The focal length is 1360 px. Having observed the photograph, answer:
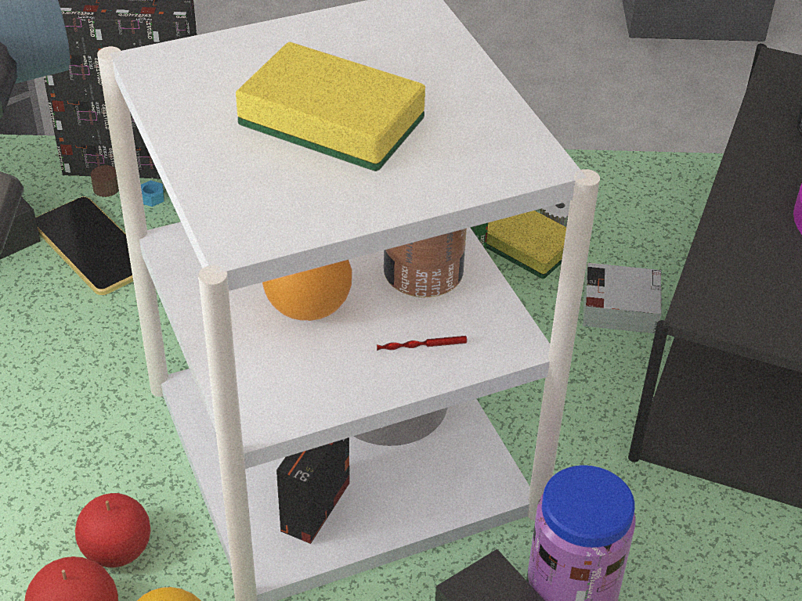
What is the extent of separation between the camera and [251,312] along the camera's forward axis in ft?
3.57

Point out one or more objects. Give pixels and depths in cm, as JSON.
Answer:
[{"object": "cap", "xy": [104, 181], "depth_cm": 148.0}, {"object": "jar", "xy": [582, 536], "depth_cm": 99.8}]

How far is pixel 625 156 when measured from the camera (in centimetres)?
156.7

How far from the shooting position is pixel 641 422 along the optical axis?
1203mm

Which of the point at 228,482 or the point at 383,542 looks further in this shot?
the point at 383,542

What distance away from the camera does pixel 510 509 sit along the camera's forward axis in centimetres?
117.8

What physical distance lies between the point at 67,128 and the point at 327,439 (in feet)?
2.05

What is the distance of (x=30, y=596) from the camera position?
3.478ft

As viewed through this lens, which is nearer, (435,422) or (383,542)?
(383,542)

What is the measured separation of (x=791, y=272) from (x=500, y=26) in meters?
1.85

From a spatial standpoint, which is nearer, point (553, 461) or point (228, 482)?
point (228, 482)

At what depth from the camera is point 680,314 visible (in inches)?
44.63

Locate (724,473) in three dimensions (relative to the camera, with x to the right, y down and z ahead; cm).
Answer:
(29.1, 15.5, 122.1)

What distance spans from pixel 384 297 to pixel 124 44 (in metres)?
0.48

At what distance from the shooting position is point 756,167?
1.28 meters

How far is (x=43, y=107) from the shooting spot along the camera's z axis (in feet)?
8.82

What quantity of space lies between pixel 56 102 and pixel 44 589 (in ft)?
1.95

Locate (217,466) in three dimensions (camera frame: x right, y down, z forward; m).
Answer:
(-0.163, 0.147, 1.206)
